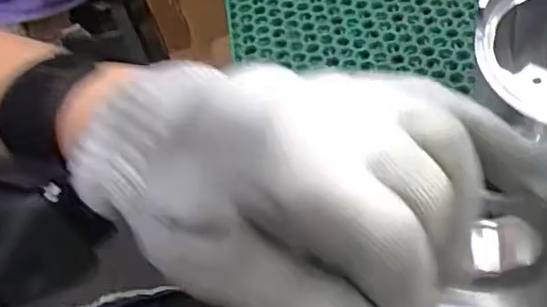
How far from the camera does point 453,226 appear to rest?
17.7cm

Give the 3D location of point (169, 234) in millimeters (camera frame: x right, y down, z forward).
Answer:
(-27, 22, 183)

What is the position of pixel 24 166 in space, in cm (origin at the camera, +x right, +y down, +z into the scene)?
(-9.0, 0.3, 25.6)

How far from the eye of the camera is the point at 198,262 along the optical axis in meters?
0.181

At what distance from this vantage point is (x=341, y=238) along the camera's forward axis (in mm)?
162

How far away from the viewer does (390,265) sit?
162 millimetres

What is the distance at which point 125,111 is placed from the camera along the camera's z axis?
8.34 inches

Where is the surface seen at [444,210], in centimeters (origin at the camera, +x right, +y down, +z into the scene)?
(5.1, 1.7, 17.3)

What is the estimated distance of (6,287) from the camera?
8.69 inches

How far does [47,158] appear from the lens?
0.247m

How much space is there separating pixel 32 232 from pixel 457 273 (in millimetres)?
139

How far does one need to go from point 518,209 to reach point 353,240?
0.244 feet

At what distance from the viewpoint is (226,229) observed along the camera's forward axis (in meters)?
0.176

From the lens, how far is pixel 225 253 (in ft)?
0.584
